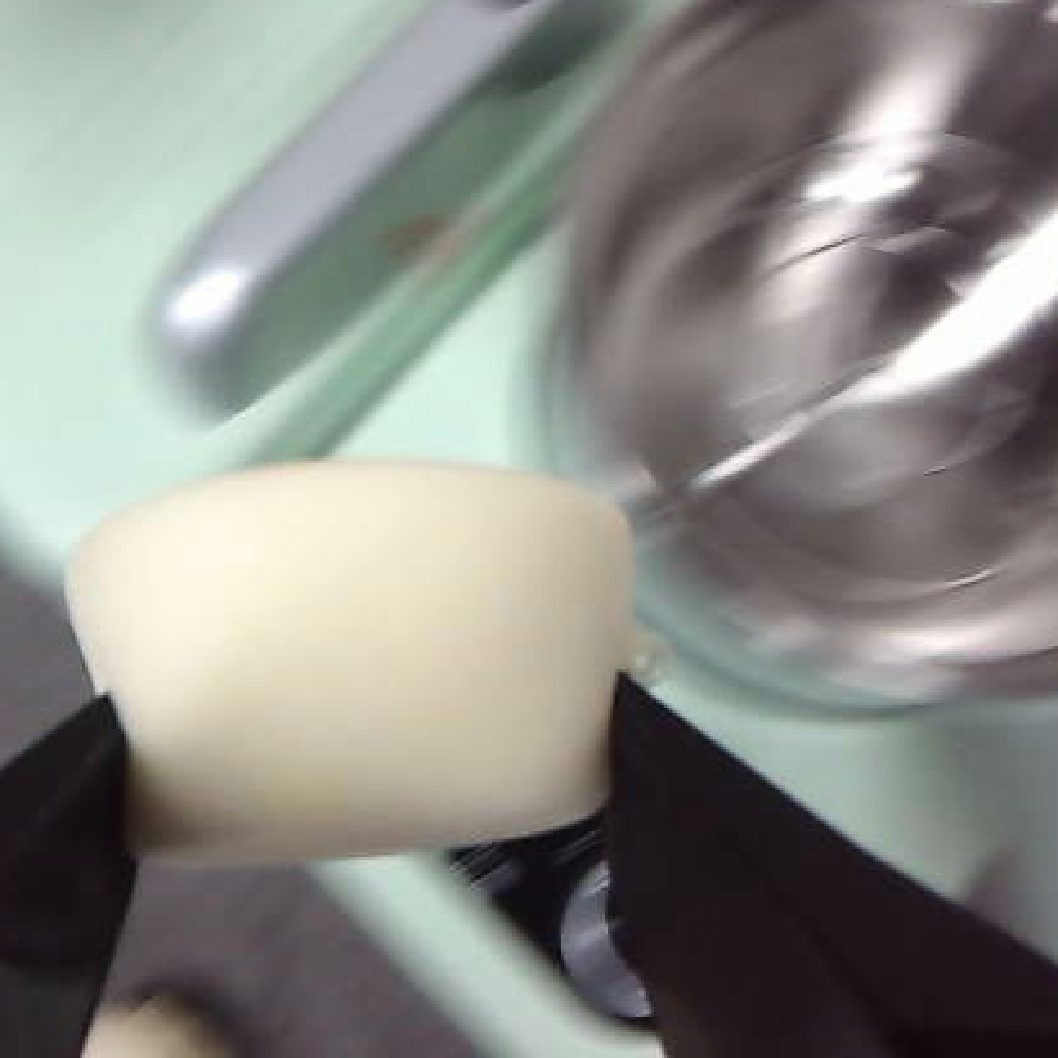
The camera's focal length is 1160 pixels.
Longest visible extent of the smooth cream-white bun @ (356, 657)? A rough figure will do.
approximately 0.06 m
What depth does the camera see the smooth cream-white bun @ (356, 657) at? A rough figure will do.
approximately 0.11 m
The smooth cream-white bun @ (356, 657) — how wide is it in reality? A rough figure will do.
approximately 0.04 m
